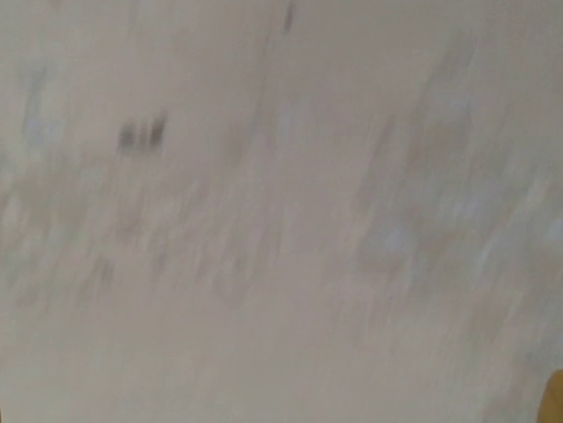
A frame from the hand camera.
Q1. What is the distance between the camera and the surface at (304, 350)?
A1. 242mm.

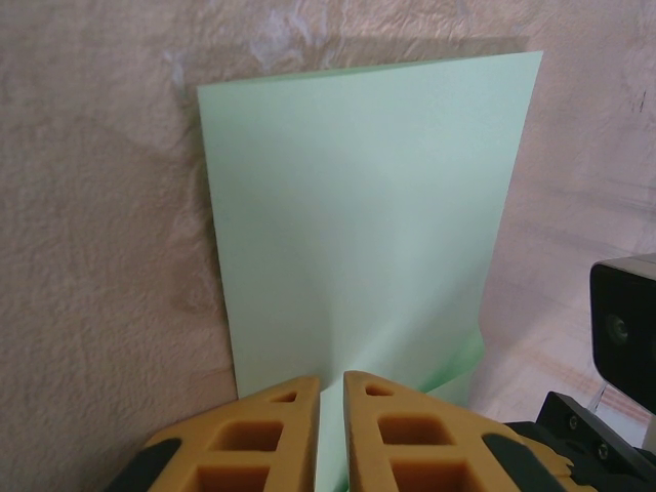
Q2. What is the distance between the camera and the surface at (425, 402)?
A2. 74mm.

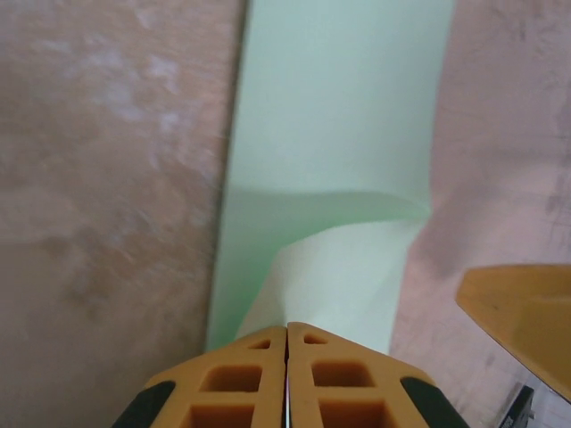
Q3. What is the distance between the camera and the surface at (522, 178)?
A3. 255mm.

